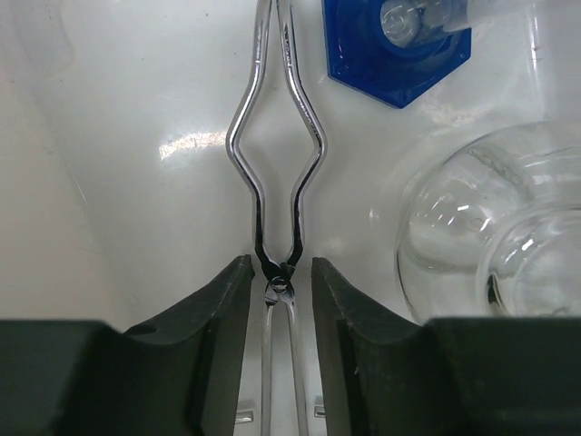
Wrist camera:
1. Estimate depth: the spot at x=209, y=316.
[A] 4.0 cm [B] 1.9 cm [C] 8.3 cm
[C]
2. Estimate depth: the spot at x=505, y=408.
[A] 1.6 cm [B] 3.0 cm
[B]
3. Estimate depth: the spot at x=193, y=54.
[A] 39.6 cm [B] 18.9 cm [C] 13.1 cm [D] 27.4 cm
[C]
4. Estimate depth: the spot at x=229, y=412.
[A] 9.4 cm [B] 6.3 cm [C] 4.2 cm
[A]
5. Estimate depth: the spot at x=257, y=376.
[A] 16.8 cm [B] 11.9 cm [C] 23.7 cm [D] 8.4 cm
[A]
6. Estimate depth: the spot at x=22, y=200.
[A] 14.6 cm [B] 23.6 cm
[A]
